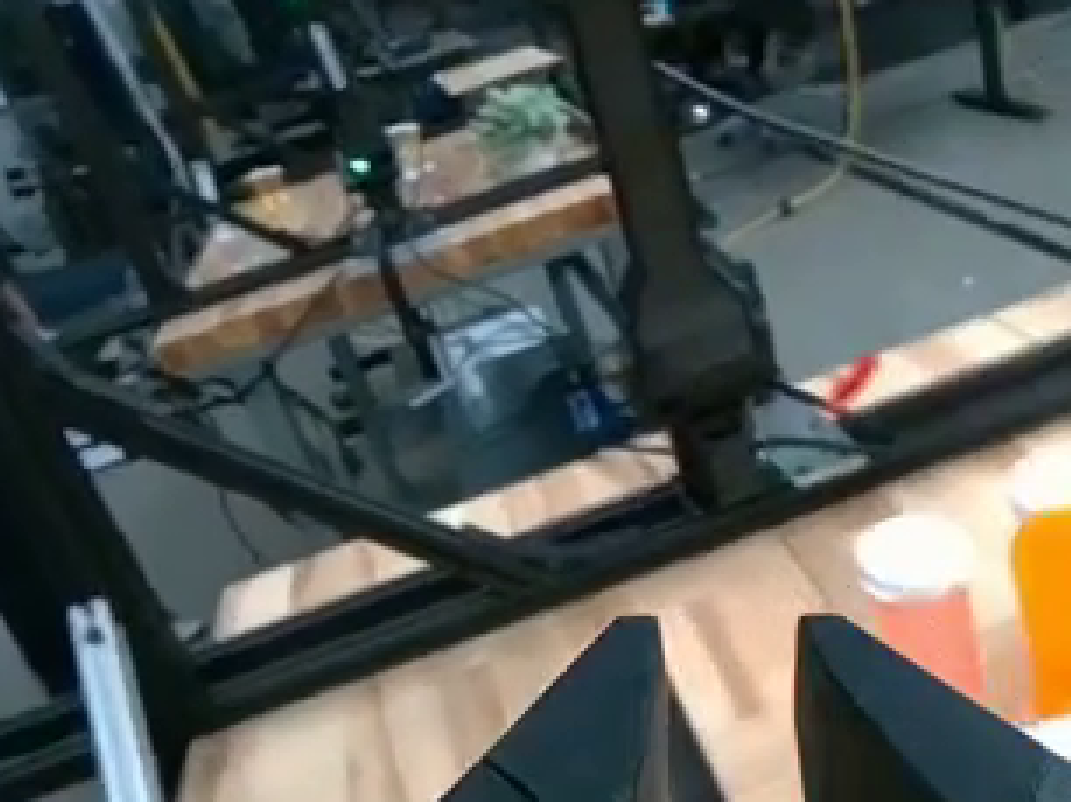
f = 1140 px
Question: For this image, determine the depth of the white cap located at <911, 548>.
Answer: 28.5 cm

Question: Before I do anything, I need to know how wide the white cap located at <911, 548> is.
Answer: 2.8 cm

